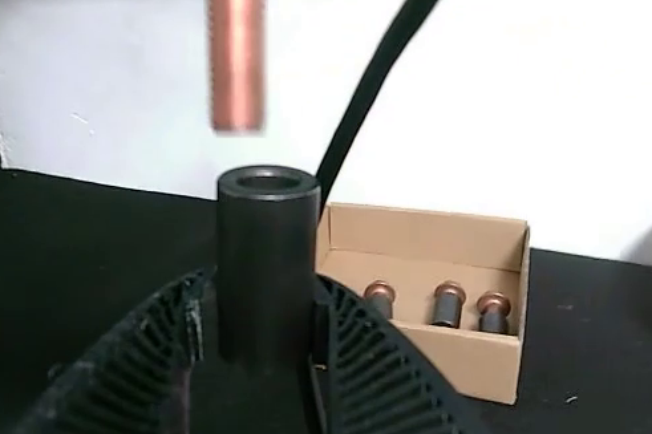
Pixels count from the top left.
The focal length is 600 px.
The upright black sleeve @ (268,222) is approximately 2.0 cm in width.
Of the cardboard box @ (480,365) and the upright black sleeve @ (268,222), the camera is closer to the upright black sleeve.
